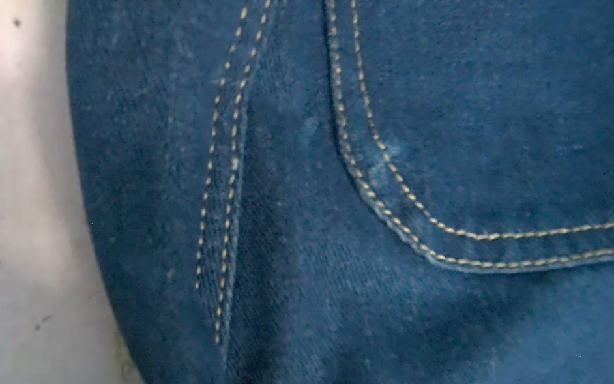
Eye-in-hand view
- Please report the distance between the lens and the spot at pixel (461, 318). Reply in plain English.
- It's 4.6 in away.
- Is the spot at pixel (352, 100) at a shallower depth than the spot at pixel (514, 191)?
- Yep
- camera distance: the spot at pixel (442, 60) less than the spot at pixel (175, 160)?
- Nope
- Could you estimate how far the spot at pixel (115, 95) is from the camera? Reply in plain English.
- About 3.1 in.
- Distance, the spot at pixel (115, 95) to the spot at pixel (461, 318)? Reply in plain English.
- I get 3.6 in.
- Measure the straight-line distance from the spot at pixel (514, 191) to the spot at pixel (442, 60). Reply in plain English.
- Just about 1.4 in.
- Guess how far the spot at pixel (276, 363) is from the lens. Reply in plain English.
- Roughly 3.9 in.
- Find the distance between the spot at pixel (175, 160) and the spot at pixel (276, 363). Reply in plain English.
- Best guess: 1.8 in.
